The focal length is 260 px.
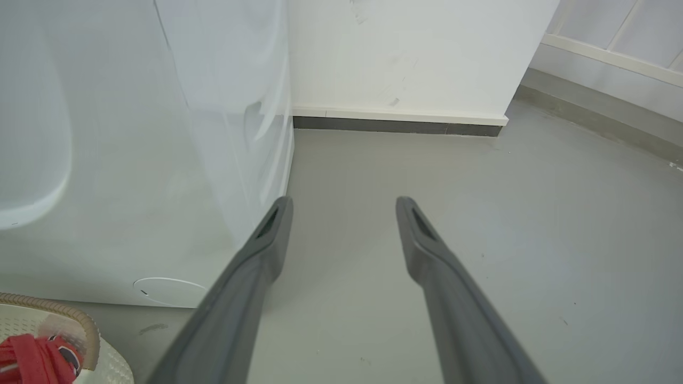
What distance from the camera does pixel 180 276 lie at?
0.341 m

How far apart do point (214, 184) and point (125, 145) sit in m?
0.070

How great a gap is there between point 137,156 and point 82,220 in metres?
0.128

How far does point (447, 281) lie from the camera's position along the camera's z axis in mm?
73

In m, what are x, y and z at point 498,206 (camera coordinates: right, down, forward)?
(0.405, 0.044, 0.667)

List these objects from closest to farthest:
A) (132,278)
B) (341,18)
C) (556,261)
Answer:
(132,278), (556,261), (341,18)

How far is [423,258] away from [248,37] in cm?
33.5

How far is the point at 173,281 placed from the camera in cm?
35.4

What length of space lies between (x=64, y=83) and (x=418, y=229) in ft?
0.748

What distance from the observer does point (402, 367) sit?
16.03 inches

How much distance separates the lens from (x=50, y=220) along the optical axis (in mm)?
254

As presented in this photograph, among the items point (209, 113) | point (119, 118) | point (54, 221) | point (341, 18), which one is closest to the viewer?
point (119, 118)

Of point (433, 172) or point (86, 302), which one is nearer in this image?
point (86, 302)

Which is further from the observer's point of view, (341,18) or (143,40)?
(341,18)

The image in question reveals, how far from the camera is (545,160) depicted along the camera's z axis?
2.688ft

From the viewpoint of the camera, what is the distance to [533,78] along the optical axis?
45.93 inches

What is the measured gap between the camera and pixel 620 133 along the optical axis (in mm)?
920

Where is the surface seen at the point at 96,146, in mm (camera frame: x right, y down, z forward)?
(-184, -33, 191)

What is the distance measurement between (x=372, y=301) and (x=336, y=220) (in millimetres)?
202

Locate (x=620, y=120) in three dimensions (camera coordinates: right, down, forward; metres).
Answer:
(1.052, -0.258, 0.932)

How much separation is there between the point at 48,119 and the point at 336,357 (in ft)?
1.479

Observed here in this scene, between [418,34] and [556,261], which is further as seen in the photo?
[418,34]

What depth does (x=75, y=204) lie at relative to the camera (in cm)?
23.6
